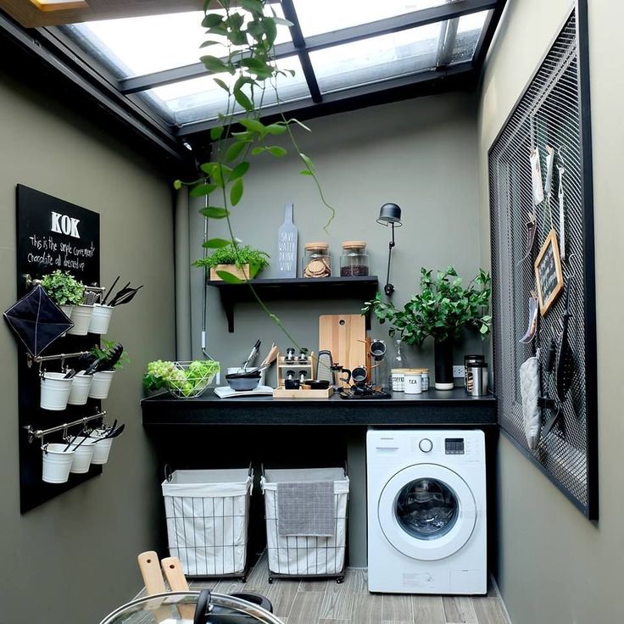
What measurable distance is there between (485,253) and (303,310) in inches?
43.6

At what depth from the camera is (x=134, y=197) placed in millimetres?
3188

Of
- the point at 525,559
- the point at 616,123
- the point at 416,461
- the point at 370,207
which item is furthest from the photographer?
the point at 370,207

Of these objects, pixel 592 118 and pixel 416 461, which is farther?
pixel 416 461

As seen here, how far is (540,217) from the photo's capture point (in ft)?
7.16

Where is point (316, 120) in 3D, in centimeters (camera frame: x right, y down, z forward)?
(3, -117, 366)

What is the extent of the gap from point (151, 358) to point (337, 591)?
160cm

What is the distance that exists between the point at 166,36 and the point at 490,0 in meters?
1.38

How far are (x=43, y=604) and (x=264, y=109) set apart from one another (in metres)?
2.63

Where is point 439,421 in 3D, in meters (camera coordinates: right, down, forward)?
(0.65, 0.56, 3.06)

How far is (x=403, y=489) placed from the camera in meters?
3.13

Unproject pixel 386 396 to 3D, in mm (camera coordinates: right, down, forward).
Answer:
(392, 445, 3166)

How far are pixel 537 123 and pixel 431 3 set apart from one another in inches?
34.2

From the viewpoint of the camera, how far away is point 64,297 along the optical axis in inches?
88.2

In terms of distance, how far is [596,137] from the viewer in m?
1.54

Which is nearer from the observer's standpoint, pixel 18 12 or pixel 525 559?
pixel 18 12

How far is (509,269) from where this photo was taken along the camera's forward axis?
2754 millimetres

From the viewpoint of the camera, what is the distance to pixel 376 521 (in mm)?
3047

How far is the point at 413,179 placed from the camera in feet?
11.8

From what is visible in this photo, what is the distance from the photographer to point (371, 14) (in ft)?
8.66

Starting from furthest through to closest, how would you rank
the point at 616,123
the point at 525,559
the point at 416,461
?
the point at 416,461 → the point at 525,559 → the point at 616,123

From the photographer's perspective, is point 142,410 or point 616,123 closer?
point 616,123

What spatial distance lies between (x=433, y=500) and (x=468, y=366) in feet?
2.40
